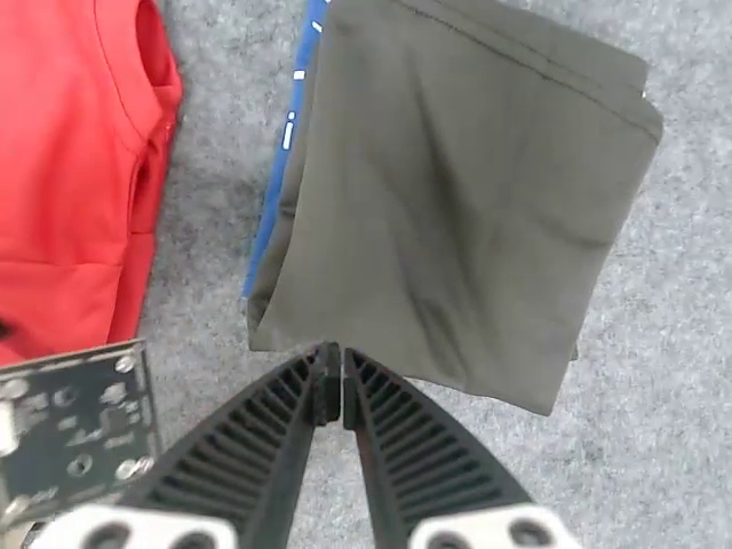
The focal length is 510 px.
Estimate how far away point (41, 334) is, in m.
0.23
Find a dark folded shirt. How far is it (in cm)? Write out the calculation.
Position in the image: (458, 196)
Opposite edges: (292, 153), (615, 239)
Apparent span = sqrt((615 - 292)^2 + (239 - 153)^2) = 334 px
Physical span: about 14.3 cm
Distance = focal length * physical span / apparent span = 510 * 14.3 / 334 = 21.8 cm
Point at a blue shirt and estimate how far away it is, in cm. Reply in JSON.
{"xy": [275, 212], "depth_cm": 24.2}
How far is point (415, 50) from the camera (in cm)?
22.4
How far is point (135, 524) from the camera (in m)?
0.07
